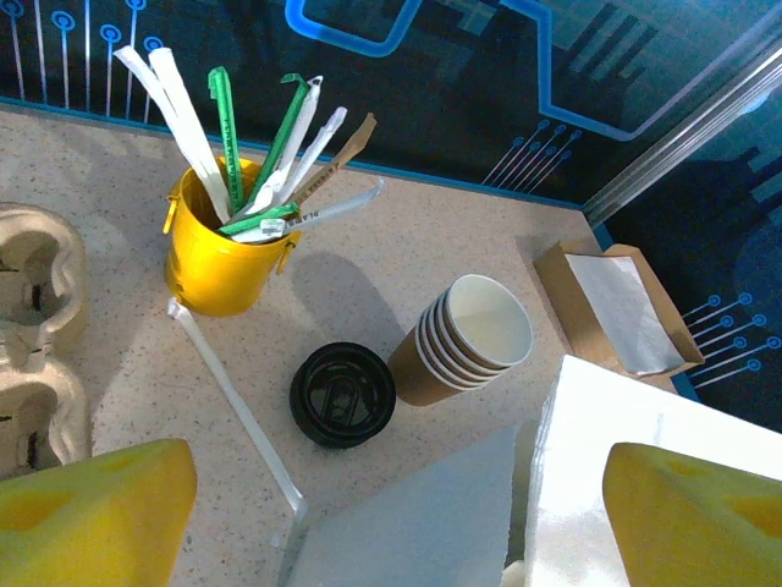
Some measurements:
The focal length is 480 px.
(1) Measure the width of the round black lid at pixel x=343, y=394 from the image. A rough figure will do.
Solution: 9 centimetres wide.
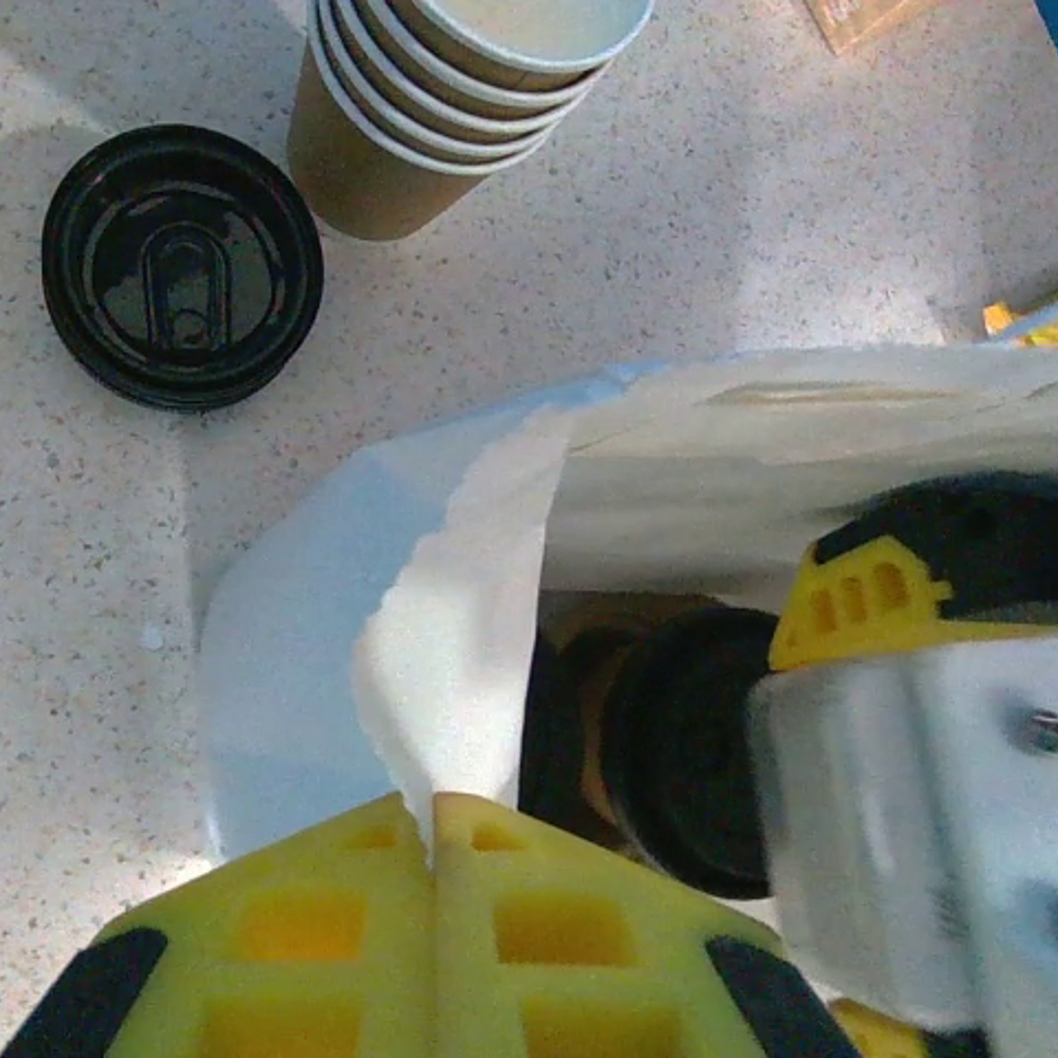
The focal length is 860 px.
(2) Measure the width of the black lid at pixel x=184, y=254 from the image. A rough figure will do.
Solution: 9 centimetres wide.
